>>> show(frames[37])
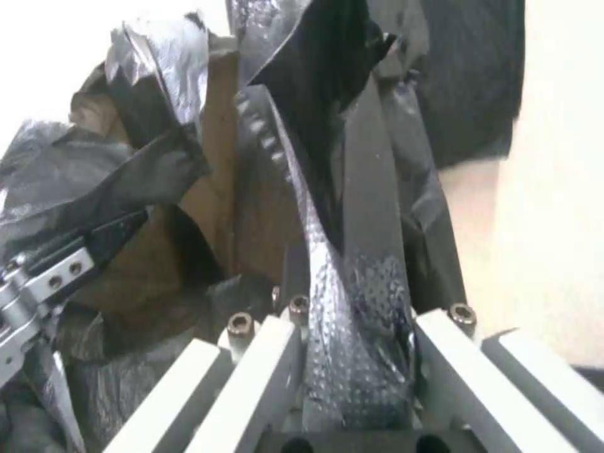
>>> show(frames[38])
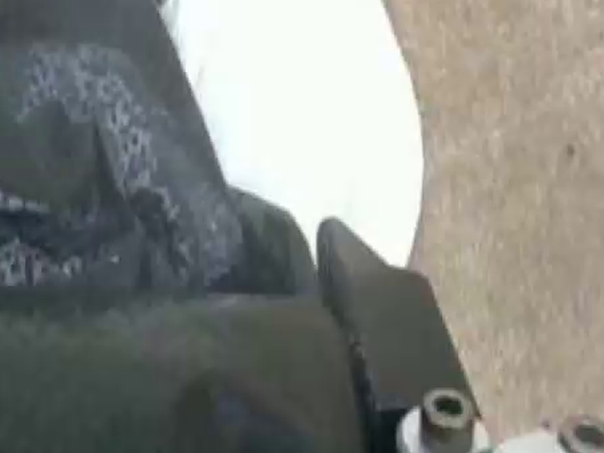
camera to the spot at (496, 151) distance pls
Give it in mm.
362 millimeters.
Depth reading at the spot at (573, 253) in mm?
341 millimeters.
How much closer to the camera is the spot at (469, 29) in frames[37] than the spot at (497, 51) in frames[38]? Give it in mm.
55 millimeters.
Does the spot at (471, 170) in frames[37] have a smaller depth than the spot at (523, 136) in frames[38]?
No.
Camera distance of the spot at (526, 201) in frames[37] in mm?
407 millimeters.
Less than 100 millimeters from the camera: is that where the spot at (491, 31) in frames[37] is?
No.
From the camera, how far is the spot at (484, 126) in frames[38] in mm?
366 millimeters.
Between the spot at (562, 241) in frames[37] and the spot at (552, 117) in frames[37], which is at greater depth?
The spot at (562, 241) in frames[37].
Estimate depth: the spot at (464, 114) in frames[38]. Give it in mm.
372 millimeters.
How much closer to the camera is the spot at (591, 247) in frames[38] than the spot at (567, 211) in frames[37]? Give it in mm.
57 millimeters.
